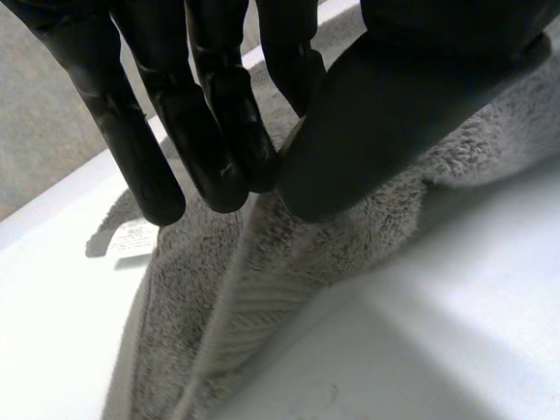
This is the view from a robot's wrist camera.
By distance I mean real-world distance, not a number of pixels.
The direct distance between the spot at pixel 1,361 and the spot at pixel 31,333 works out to 2.4 cm.
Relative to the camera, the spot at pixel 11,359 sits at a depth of 24.8 cm.
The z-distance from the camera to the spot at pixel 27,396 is 21.0 cm.
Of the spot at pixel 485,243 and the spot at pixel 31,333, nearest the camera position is the spot at pixel 485,243.
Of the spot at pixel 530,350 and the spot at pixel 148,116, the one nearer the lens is the spot at pixel 530,350.
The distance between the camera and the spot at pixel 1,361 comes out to 25.2 cm.
